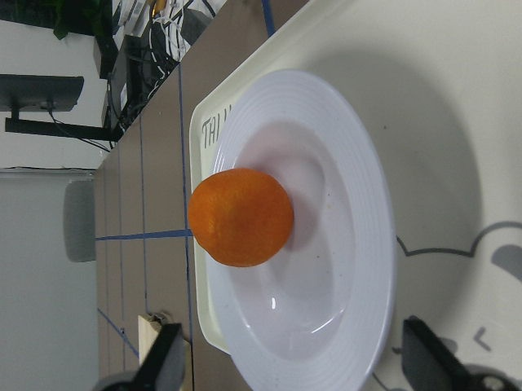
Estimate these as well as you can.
Prompt: Looking at the orange, how wide is it?
Response: Approximately 7.3 centimeters

